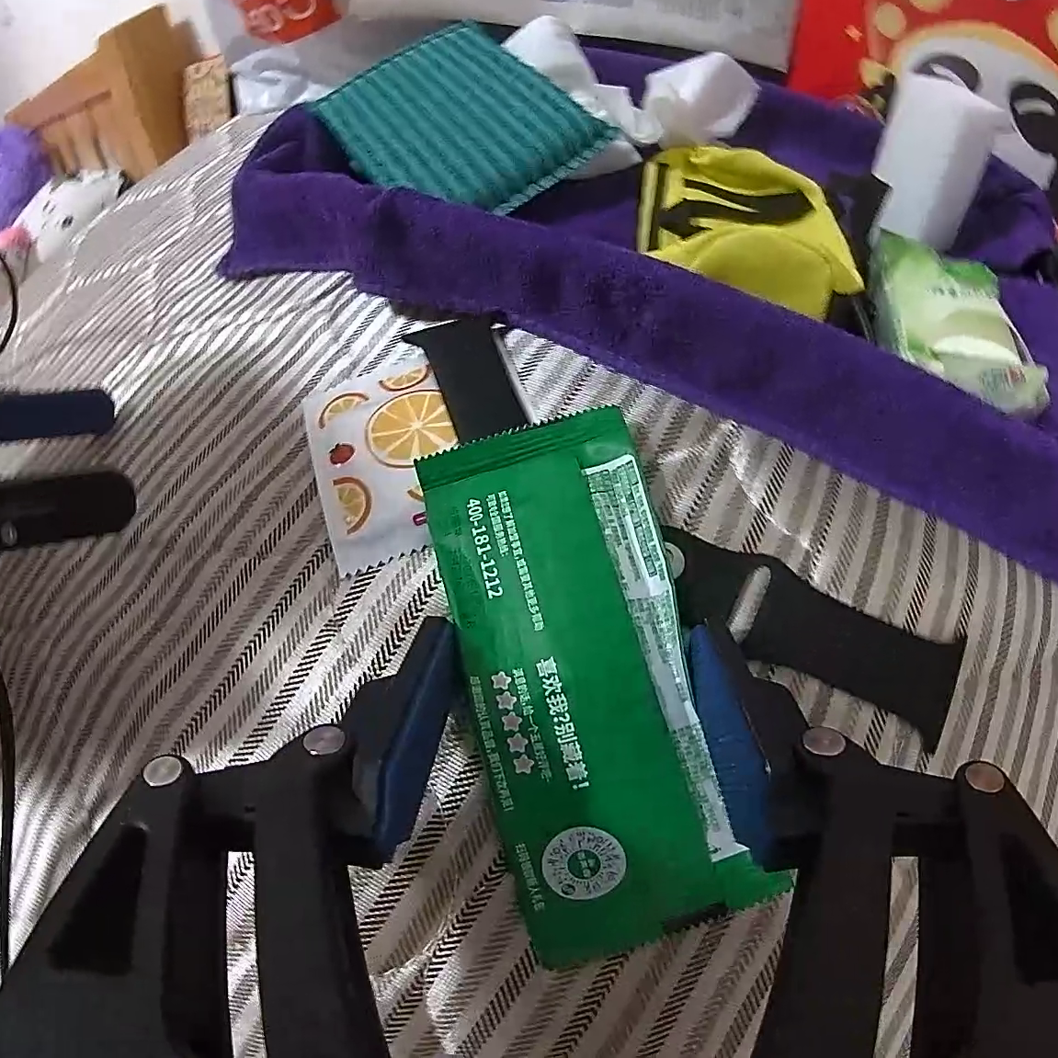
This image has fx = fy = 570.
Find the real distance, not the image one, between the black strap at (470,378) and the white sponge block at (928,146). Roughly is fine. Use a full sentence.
The straight-line distance between the black strap and the white sponge block is 186 mm.
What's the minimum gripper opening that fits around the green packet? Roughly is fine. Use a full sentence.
The width across the green packet works out to 47 mm.
